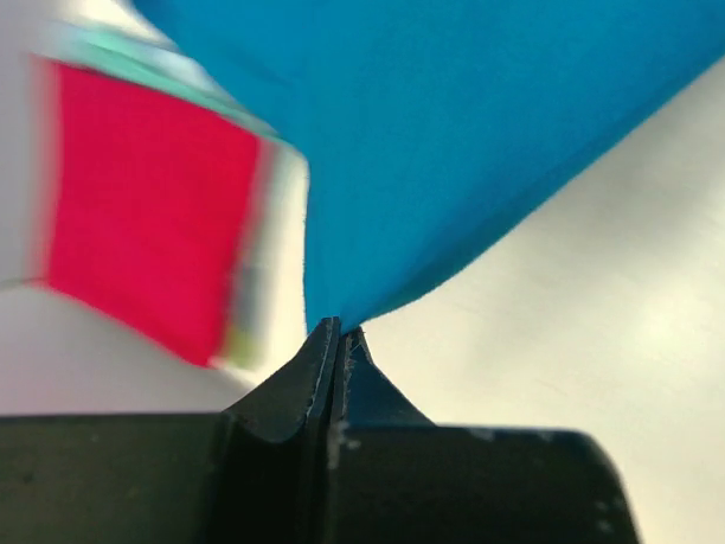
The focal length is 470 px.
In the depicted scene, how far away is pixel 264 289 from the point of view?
398 mm

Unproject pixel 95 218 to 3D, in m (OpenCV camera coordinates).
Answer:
(-0.224, -0.045, 0.385)

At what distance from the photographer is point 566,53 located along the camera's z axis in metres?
0.242

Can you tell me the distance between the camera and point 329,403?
0.085m

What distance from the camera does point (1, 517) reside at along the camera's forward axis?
0.030 meters

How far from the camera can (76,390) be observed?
0.443m

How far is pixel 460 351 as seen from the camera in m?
0.342

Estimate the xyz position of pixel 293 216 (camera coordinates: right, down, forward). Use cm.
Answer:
(-5.4, -4.3, 36.5)

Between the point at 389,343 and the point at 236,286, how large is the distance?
0.135m

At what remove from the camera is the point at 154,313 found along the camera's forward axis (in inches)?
15.50

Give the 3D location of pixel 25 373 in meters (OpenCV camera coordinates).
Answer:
(-0.326, 0.098, 0.439)

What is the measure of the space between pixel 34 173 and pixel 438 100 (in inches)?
17.44

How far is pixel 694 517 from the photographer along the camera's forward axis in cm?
30.8

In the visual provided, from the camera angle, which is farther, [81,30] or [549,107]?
[81,30]

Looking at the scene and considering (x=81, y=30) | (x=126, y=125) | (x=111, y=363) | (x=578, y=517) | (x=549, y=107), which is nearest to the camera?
(x=578, y=517)

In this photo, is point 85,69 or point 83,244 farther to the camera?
point 83,244

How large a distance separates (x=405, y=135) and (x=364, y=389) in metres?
0.213

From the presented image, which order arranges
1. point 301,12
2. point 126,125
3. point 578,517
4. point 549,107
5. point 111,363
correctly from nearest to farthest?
point 578,517
point 549,107
point 301,12
point 126,125
point 111,363

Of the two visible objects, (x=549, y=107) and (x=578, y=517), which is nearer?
(x=578, y=517)

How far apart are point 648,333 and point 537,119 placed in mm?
150

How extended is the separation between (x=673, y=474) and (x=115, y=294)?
0.449 metres

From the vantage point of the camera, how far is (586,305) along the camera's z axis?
297 mm

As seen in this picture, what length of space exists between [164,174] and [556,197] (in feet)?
0.914
